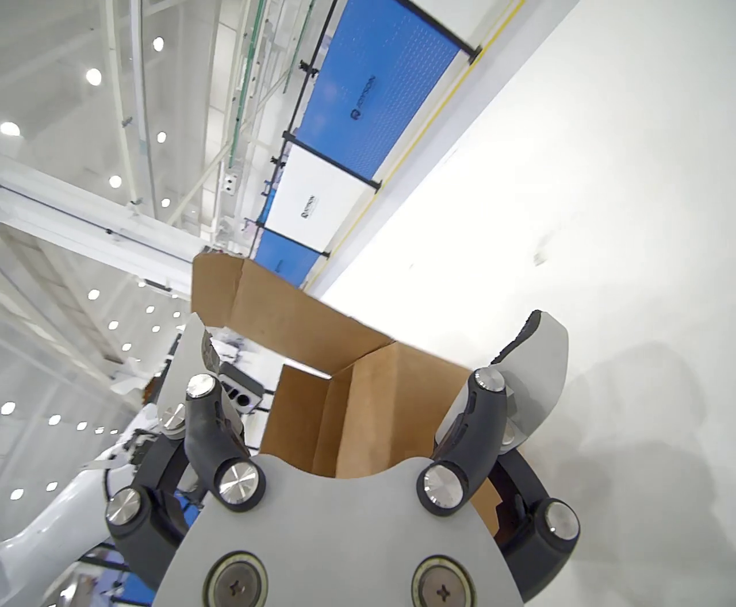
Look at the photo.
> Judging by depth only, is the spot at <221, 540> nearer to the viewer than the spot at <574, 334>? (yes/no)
yes
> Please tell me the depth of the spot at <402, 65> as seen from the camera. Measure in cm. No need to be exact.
220 cm
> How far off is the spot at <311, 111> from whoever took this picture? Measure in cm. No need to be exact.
252 cm
